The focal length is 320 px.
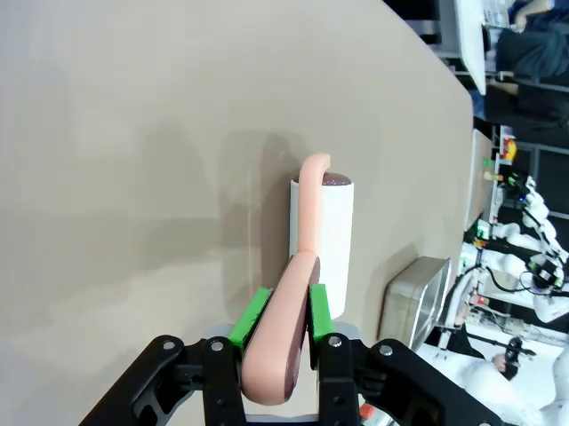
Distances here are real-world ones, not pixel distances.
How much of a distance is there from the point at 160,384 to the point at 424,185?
49.1 cm

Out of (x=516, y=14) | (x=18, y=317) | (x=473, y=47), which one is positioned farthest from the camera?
(x=516, y=14)

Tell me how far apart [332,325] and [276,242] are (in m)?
0.115

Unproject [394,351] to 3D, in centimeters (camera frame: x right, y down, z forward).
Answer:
(3.8, 4.5, 9.9)

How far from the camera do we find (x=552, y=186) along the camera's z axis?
3.088m

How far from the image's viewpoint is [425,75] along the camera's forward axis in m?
0.435

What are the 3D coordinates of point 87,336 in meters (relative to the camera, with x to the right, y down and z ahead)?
(-0.097, 0.059, 0.132)

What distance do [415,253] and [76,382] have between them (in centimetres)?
50.1

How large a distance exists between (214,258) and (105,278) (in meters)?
0.069

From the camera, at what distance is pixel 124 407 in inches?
2.80

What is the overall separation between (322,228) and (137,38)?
0.150 meters

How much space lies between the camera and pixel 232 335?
4.41 inches

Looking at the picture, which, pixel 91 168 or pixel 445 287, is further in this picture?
pixel 445 287

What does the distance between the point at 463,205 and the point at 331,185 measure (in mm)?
792

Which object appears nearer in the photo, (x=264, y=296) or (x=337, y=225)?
(x=264, y=296)

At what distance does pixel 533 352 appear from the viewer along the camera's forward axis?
9.662ft

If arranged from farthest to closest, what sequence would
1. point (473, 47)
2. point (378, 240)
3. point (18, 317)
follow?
point (473, 47) → point (378, 240) → point (18, 317)

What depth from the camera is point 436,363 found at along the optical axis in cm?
81.1

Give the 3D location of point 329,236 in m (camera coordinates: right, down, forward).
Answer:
(0.029, 0.012, 0.207)

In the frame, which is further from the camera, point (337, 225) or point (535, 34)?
point (535, 34)

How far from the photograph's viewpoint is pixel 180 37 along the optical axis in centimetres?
14.5

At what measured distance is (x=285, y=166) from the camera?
0.741 feet

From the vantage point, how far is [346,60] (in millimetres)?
263
